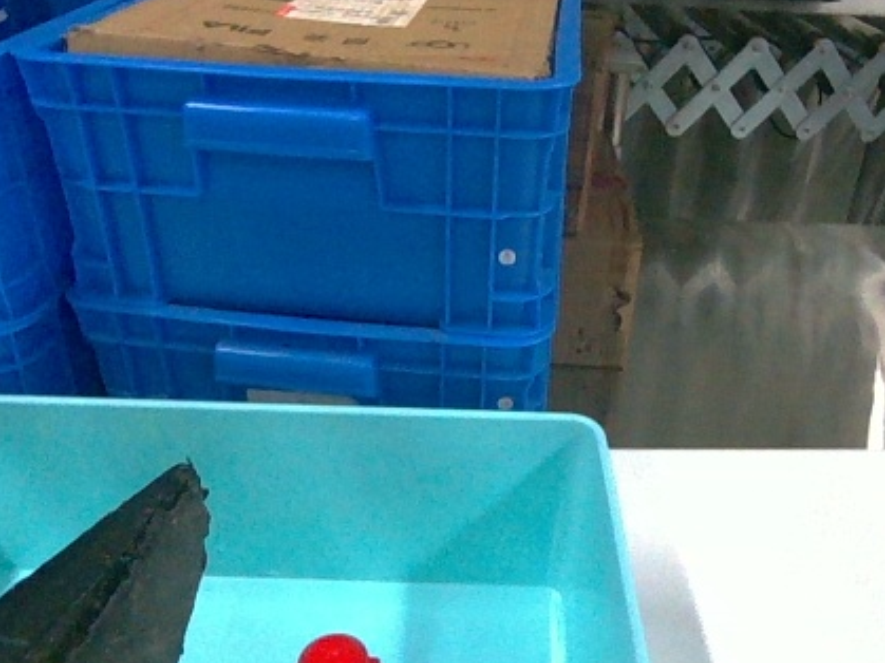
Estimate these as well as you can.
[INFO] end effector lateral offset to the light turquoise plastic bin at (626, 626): 3.7cm right
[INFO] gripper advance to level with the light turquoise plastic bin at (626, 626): 11.2cm
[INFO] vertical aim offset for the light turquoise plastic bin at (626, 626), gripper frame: 15.9cm down
